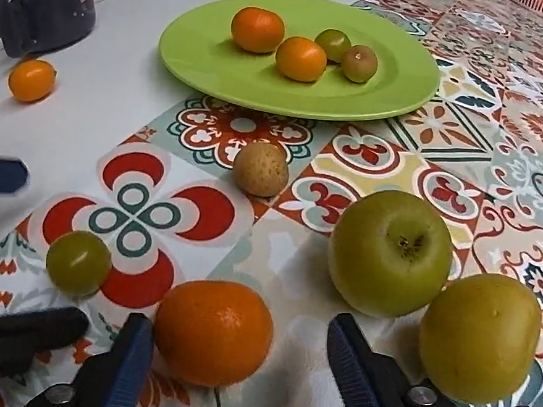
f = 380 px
> Viewed upside down, would the brown fruit seen at (261, 170) look lower in the photo than the yellow-green fruit seen at (479, 338)? Return JSON.
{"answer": "yes"}
> Would the dark blue mug need a longer hook than the green apple to pull it in to the camera? Return JSON.
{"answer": "yes"}
> If the image were mirrored left to right before planning, on which side, left or right, would the dark blue mug appear? Return JSON.
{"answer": "right"}
> If the two objects were slid sideways until they lined up along the camera's line of sight, which would block the other from view, the green apple or the dark blue mug? Return JSON.
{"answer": "the green apple"}
> From the viewpoint of someone looking back toward the camera, is the green apple right of the dark blue mug? Return JSON.
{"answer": "no"}
> If the camera pans left, will the yellow-green fruit seen at (479, 338) drift toward the middle of the frame? Return JSON.
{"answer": "no"}
